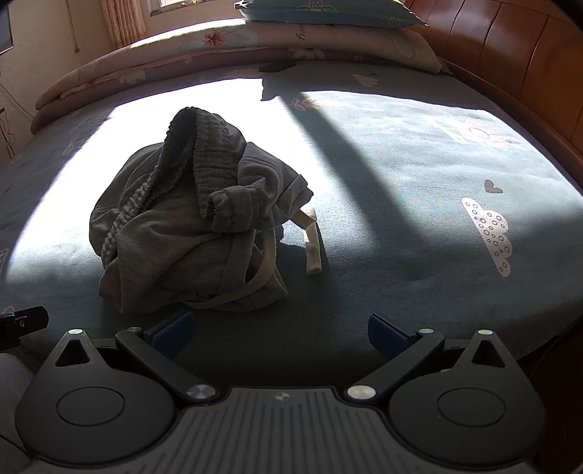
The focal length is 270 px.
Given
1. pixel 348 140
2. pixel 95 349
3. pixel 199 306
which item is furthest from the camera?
pixel 348 140

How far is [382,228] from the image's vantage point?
0.942ft

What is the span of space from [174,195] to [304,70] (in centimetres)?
75.1

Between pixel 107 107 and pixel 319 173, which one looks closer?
pixel 319 173

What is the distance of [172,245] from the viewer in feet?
0.619

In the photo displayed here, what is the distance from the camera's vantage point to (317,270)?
255 millimetres

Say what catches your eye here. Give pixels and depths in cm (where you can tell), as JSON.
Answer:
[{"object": "shorts", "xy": [193, 226], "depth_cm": 20.1}, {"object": "wooden headboard", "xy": [510, 61]}, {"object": "drawstring", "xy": [313, 244], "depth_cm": 27.3}]

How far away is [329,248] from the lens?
274 mm

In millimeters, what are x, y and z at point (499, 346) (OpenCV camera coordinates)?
(71, 31, 63)

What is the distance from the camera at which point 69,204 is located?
0.366 metres

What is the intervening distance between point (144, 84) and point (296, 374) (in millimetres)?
1136

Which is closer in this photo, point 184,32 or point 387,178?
point 387,178

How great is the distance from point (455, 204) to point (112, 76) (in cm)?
123.9

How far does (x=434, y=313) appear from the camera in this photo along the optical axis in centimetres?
22.1

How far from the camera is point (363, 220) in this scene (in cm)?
29.6

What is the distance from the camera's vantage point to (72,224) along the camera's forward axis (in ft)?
1.094

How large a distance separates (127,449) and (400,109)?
2.191ft

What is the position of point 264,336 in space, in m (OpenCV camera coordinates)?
(-0.015, 0.072, 0.222)
